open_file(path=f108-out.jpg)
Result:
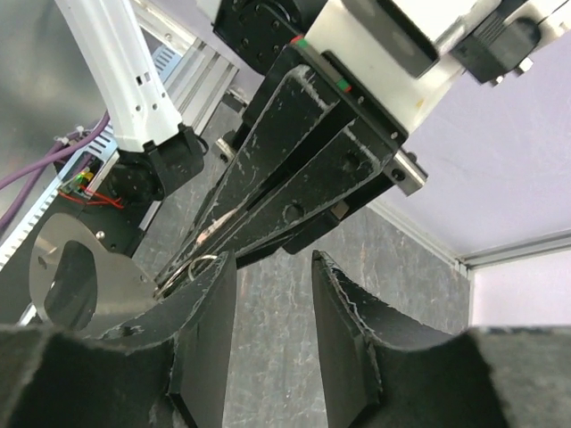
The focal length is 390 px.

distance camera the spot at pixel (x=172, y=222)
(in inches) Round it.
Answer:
22 in or so.
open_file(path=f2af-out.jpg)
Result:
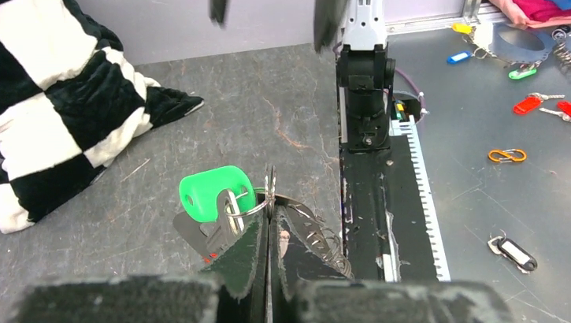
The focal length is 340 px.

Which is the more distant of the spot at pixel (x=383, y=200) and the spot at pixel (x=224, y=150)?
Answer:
It's the spot at pixel (x=224, y=150).
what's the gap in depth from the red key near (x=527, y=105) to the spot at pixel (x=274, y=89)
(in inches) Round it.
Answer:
6 in, approximately.
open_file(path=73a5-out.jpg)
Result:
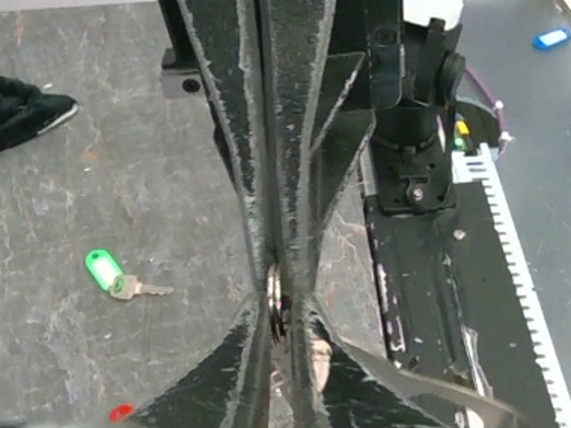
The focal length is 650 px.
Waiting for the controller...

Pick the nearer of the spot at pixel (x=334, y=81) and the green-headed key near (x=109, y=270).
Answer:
The spot at pixel (x=334, y=81) is the nearer one.
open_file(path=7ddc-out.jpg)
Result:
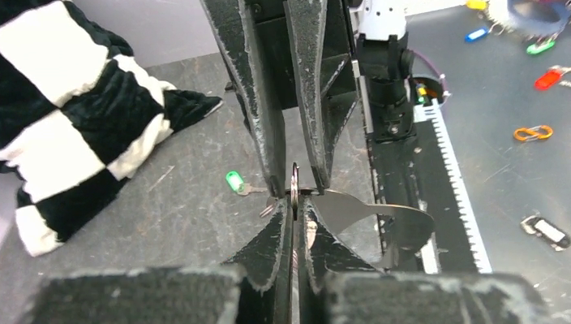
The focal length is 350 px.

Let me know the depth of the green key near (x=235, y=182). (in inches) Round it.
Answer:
About 24 in.
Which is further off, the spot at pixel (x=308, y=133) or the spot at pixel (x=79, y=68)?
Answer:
The spot at pixel (x=79, y=68), I'd say.
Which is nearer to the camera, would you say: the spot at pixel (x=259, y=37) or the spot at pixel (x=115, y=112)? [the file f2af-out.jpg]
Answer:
It's the spot at pixel (x=115, y=112).
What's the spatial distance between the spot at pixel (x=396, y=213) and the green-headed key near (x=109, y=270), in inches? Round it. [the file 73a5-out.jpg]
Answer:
10 in or so.
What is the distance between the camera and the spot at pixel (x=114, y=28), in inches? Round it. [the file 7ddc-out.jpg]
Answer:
About 35 in from the camera.
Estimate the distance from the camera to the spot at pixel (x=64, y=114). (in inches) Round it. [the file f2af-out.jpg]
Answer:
Roughly 22 in from the viewpoint.
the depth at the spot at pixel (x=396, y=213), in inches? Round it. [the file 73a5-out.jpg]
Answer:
The depth is 23 in.
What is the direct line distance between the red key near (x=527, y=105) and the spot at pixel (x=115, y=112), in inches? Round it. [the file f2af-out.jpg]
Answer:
Just about 29 in.
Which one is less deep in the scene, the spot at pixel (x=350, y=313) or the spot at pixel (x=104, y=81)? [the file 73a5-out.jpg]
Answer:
The spot at pixel (x=350, y=313) is the nearer one.
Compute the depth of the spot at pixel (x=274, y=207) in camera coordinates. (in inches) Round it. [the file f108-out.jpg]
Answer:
6 in or so.
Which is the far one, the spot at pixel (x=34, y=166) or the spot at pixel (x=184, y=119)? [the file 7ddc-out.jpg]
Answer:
The more distant is the spot at pixel (x=184, y=119).
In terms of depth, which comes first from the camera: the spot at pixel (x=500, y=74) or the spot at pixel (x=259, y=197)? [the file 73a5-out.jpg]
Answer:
The spot at pixel (x=259, y=197), it seems.
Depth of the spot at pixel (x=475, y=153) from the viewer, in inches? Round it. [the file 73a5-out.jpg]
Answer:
Estimated at 25 in.
